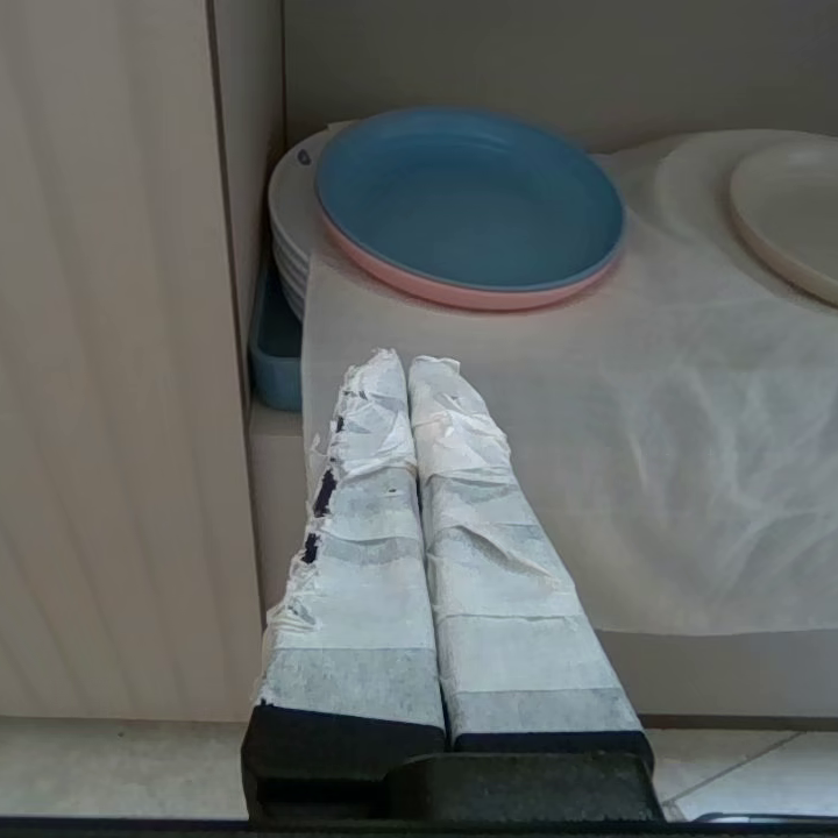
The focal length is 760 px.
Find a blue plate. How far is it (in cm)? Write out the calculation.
Position in the image: (466, 205)
Opposite edges: (315, 175), (619, 241)
Size in pixels = sqrt((619 - 315)^2 + (241 - 175)^2) = 311 px
True size ≈ 22.5 cm
Distance = focal length * true size / size in pixels = 760 * 22.5 / 311 = 55.0 cm
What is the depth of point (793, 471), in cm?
47.8
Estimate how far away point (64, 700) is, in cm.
82.3
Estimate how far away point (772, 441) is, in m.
0.478
